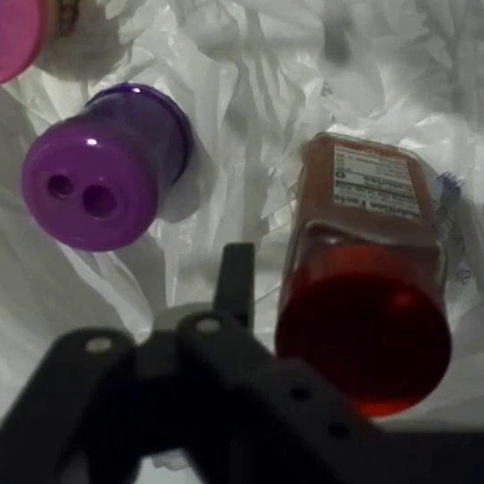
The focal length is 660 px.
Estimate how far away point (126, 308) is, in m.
0.270
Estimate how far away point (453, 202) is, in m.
0.249
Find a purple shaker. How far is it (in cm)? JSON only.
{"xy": [105, 161], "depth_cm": 20.3}
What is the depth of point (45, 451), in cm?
8.8
